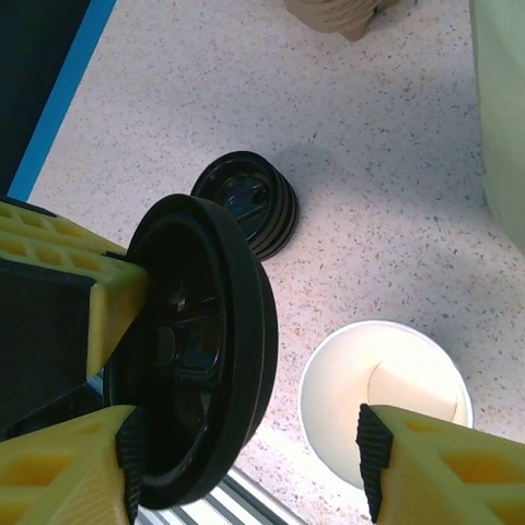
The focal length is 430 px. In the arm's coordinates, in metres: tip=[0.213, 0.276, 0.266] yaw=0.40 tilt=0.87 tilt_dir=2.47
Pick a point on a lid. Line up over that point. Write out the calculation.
Lid: at (195, 360)
Going straight down, the gripper lands at: (424, 398)
Gap right in the picture ≈ -0.042 m
Gap up in the picture ≈ 0.018 m
Picture right, in the arm's axes = (cos(yaw), sin(yaw)) = (cos(0.40), sin(0.40)) = (0.921, 0.389)
Picture up, in the arm's axes = (-sin(yaw), cos(yaw)) = (-0.389, 0.921)
Move = gap right × picture right + gap up × picture up = -0.042 × (0.921, 0.389) + 0.018 × (-0.389, 0.921) = (-0.046, 0.000) m
Goal = tip + move = (0.213, 0.276) + (-0.046, 0.000) = (0.167, 0.276) m
Distance to move = √((-0.046)² + 0.000²) = 0.046 m
Already lined up (within 0.02 m)? 0.046 ≥ 0.02, so no
